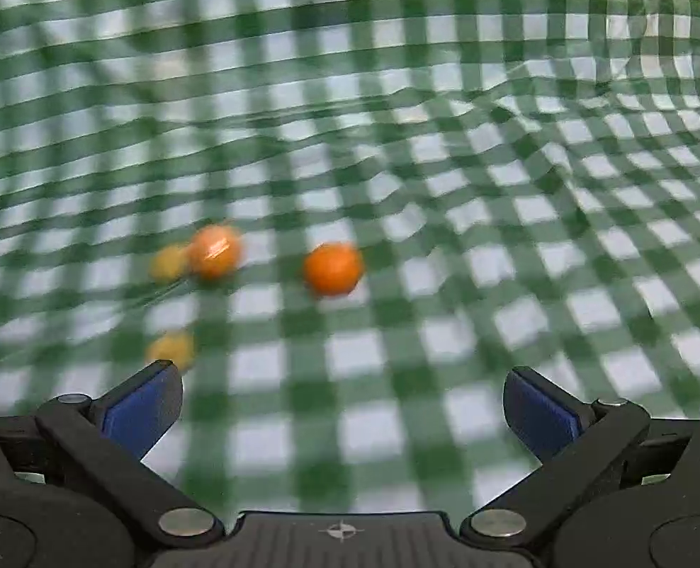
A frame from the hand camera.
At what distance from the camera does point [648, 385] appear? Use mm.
Point [648, 385] sits about 279 millimetres away.
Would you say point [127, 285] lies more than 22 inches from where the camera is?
nope
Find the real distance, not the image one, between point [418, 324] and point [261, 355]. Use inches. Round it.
About 4 inches, straight-line.
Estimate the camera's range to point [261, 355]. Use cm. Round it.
32 centimetres.
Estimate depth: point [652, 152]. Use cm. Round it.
49 centimetres or so.
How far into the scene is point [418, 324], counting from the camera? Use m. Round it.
Estimated at 0.33 metres.
